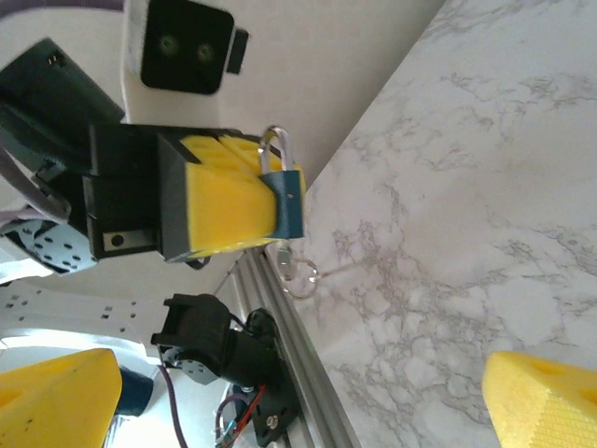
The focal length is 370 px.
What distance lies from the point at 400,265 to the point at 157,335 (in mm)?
274

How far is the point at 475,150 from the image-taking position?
38.8 centimetres

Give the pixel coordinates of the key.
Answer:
(284, 257)

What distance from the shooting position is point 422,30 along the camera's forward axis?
693 millimetres

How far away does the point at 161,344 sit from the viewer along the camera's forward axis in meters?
0.39

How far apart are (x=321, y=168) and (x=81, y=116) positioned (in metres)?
0.55

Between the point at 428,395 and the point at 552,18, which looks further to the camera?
the point at 552,18

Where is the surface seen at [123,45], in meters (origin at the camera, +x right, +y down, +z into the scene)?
(-0.082, -0.085, 0.170)

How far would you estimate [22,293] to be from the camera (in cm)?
41.3

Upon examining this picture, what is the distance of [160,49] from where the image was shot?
0.16 metres

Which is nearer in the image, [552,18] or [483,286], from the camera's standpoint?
[483,286]

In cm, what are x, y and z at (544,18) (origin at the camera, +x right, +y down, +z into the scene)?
(27.4, -23.3, 40.5)

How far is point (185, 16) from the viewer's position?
0.16m

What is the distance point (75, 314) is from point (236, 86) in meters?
0.44

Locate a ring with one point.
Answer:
(300, 276)

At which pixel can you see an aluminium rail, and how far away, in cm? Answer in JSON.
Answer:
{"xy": [308, 374], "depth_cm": 42.0}

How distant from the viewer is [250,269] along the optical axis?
2.281ft

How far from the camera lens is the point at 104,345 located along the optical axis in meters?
0.40

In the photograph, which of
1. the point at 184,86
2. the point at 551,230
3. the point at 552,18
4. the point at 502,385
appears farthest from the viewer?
the point at 552,18

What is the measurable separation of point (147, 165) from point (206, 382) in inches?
12.35
